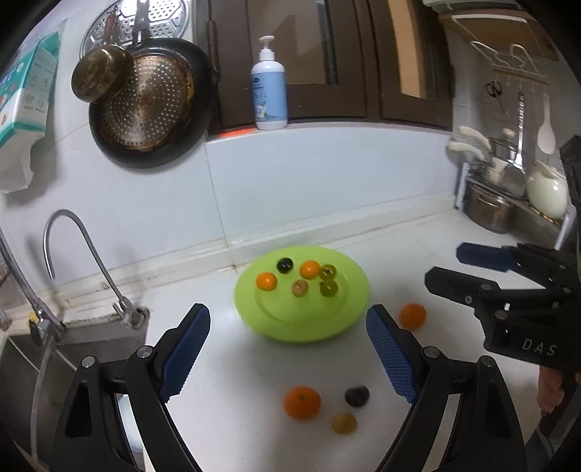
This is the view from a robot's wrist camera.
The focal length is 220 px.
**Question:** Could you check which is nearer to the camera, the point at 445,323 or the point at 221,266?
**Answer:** The point at 445,323

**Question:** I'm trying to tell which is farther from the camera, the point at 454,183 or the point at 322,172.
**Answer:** The point at 454,183

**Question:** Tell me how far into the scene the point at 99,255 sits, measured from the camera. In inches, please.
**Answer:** Roughly 13.4in

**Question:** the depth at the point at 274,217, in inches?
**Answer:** Roughly 17.0in

